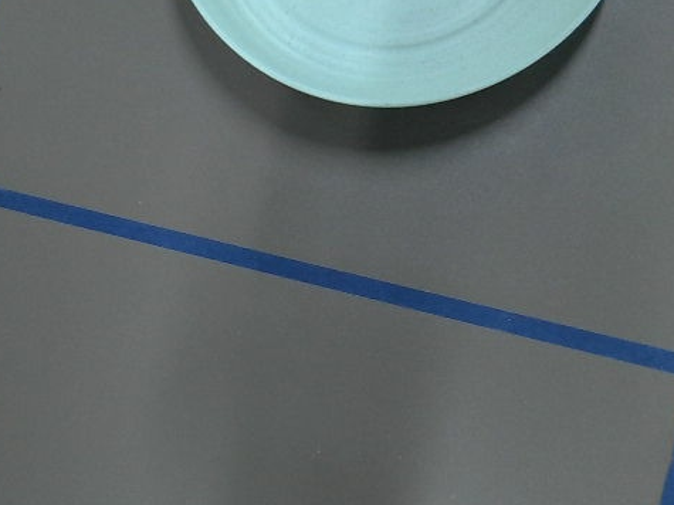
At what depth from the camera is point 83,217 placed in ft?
1.138

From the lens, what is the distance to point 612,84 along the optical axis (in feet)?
1.075

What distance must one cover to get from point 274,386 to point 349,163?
4.72 inches

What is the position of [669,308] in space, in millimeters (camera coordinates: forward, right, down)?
(316, 159, 27)

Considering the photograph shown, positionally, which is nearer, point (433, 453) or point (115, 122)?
point (433, 453)

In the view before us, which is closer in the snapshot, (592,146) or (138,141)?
(592,146)

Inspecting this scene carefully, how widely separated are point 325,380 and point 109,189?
15.2 cm

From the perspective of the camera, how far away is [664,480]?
310 millimetres

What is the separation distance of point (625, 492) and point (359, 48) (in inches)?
9.93

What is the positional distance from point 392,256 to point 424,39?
10.9 cm

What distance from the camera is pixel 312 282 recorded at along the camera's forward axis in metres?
0.333

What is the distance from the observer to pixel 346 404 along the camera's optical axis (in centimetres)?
32.6

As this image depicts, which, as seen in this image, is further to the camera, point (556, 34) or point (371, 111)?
point (371, 111)

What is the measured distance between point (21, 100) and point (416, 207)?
0.221 m

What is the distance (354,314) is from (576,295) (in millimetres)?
109

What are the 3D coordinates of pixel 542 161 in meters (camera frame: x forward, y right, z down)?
(0.327, 0.101, -0.045)

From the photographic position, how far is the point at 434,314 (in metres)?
0.326

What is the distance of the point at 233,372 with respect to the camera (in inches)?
13.11

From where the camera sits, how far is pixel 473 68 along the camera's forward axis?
12.47 inches

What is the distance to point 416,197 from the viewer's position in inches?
13.06

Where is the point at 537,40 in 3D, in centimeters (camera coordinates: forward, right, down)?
(31.1, 9.3, -9.9)
